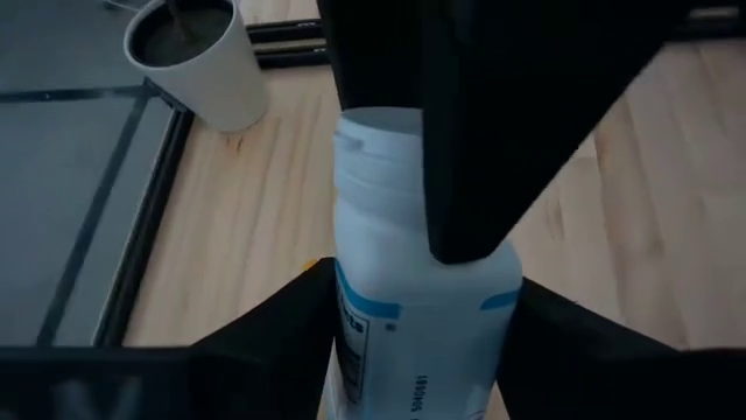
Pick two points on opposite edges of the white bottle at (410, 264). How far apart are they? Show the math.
Physical size ~ 3.7 cm
Edge pixels: (339, 263), (520, 267)
Size in pixels = sqrt((520 - 339)**2 + (267 - 263)**2) = 181 px
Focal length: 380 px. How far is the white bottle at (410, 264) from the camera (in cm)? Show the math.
Depth = focal length * physical size / size in pixels = 380 * 3.7 / 181 = 7.8 cm
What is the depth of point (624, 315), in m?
0.358
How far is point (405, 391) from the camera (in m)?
0.082
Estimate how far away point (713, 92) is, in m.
0.442
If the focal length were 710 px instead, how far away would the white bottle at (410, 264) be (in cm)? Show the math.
Depth = focal length * physical size / size in pixels = 710 * 3.7 / 181 = 14.5 cm
